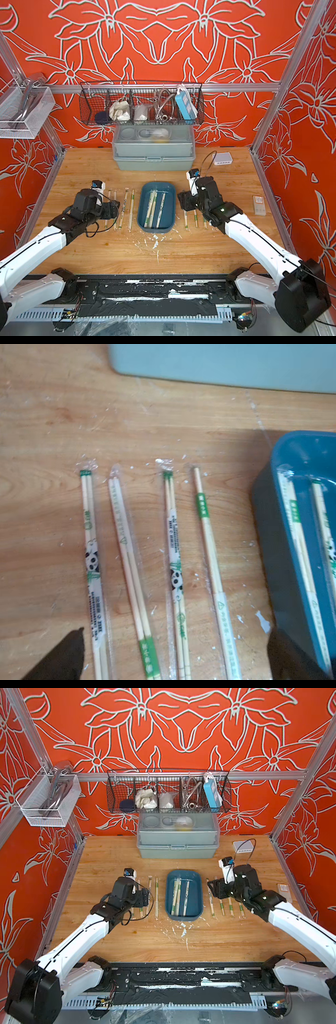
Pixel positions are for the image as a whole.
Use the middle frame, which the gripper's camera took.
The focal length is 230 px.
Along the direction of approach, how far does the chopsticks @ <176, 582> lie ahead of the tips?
Approx. 10.2 cm.

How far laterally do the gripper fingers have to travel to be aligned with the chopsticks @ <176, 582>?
For the chopsticks @ <176, 582>: 0.2 cm right.

